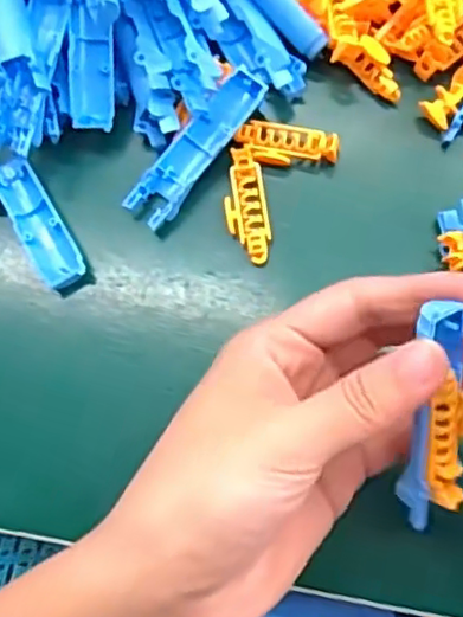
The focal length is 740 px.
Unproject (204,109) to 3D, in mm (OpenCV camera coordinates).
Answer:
(-12, -85, 311)

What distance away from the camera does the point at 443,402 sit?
230 mm

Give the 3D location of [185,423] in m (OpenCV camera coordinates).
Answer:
(-0.014, 0.035, 0.234)

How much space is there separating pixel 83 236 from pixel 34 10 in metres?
0.098

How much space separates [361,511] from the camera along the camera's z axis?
1.018 feet

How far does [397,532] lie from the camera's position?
308mm

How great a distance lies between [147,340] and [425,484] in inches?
5.13

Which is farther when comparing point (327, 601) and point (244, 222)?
point (327, 601)

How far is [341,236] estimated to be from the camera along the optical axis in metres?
0.328

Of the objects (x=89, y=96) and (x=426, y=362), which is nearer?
(x=426, y=362)

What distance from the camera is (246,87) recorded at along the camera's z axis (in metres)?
0.313

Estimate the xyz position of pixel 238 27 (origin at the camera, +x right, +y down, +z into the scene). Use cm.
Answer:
(0.3, -12.8, 32.9)

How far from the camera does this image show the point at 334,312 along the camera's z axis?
236mm

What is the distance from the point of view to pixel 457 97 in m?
0.309

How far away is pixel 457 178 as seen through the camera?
331 mm

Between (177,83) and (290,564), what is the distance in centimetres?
19.5

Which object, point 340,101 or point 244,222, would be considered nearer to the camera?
point 244,222

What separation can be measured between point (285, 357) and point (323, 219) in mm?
111

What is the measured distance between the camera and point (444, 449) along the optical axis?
0.236m

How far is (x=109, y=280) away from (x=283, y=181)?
0.086 metres

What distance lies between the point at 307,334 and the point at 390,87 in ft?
0.466

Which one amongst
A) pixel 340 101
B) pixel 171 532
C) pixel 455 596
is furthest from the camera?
pixel 340 101

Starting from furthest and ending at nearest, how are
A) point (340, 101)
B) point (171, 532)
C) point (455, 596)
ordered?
point (340, 101) > point (455, 596) > point (171, 532)
